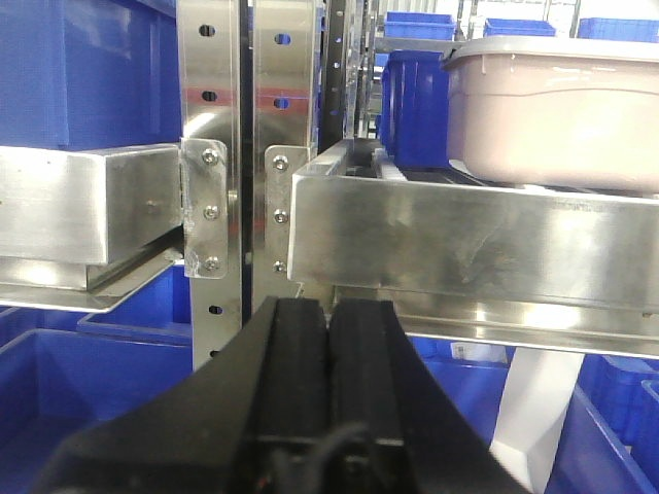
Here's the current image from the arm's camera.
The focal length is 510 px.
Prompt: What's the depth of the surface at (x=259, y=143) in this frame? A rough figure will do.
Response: 42 centimeters.

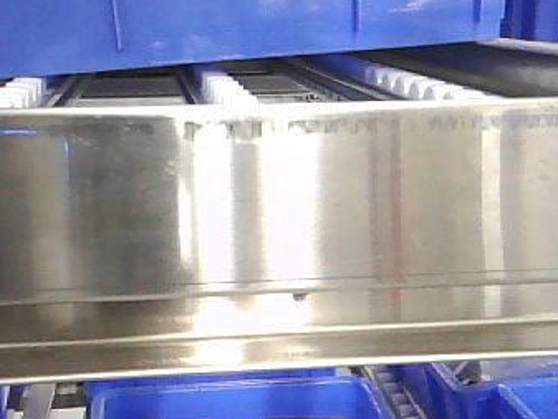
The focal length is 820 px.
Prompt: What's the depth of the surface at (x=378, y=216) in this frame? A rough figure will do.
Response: 29 centimeters.

